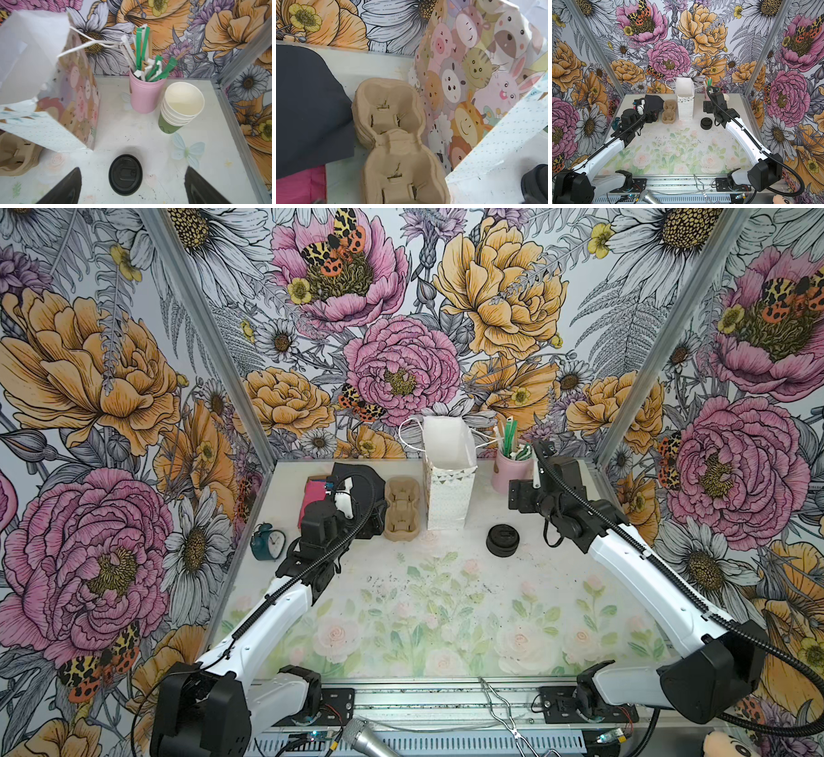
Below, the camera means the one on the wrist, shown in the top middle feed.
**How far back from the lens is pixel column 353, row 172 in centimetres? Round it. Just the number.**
34

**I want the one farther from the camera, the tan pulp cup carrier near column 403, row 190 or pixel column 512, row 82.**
tan pulp cup carrier near column 403, row 190

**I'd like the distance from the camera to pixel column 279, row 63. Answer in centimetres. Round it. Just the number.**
33

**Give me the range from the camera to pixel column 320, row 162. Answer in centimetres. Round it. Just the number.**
26

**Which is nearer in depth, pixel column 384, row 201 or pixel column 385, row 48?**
pixel column 384, row 201

